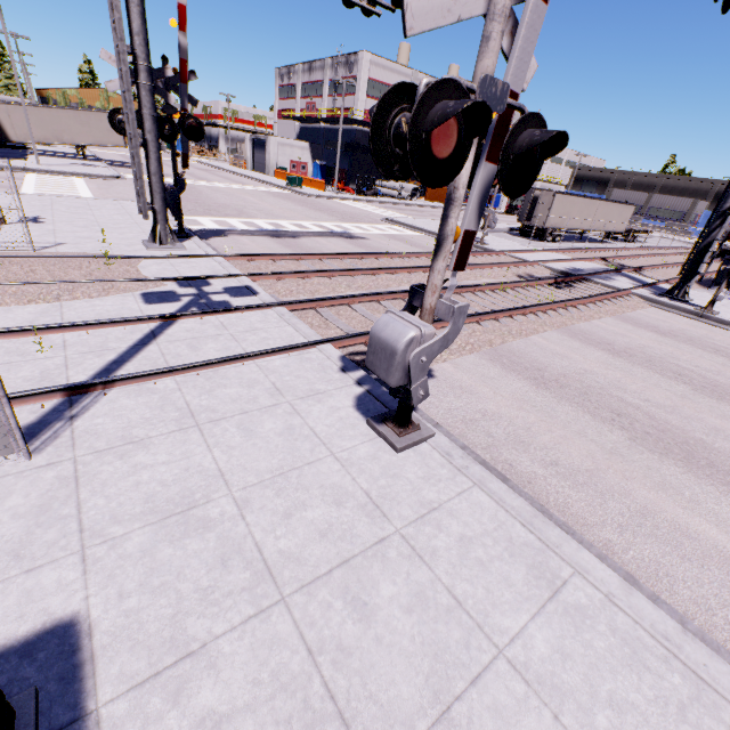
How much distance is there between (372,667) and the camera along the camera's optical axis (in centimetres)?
266

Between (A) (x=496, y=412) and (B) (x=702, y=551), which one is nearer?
(B) (x=702, y=551)

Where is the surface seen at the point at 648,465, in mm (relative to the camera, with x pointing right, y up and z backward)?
(4392, -1564, -5656)

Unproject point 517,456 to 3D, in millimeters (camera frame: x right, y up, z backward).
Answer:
(2255, -1360, -5406)

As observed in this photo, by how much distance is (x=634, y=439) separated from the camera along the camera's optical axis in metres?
6.24

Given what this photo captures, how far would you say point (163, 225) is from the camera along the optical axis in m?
11.3

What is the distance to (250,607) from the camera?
2895 millimetres

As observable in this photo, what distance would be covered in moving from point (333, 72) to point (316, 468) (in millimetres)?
59628

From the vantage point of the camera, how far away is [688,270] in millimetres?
15375

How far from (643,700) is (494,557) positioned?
1.33 m

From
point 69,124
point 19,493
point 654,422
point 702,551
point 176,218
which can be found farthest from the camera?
point 69,124

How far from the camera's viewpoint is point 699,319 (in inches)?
552

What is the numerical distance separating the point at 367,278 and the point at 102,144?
118 feet

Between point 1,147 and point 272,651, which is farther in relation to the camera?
point 1,147

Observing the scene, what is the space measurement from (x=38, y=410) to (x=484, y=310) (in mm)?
10352

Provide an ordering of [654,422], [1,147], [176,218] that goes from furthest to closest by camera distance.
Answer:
1. [1,147]
2. [176,218]
3. [654,422]

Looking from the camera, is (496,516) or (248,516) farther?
(496,516)

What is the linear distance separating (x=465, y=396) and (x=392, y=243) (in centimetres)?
1470

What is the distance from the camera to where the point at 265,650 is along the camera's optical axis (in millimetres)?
2658

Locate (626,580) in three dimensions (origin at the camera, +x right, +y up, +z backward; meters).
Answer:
(2.72, -2.23, -3.79)

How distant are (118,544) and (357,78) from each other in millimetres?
55369

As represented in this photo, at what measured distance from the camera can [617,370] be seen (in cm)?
878

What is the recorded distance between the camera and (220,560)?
319 cm
